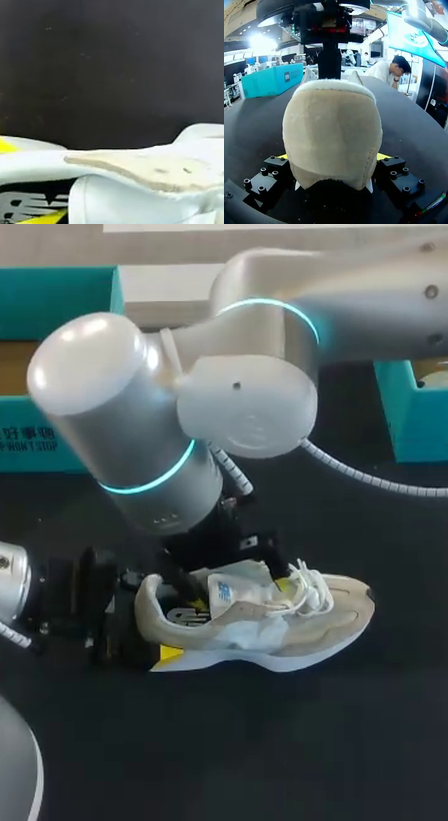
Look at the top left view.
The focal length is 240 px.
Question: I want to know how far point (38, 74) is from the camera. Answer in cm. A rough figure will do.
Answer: Approximately 18 cm.

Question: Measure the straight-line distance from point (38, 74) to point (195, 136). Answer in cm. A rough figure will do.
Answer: Approximately 13 cm.

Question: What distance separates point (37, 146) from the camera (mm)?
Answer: Approximately 168 mm.

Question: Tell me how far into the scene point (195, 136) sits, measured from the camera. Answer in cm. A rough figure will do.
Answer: Approximately 18 cm.

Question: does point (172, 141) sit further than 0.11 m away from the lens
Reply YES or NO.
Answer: YES.

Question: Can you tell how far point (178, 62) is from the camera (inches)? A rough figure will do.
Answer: Approximately 8 in.

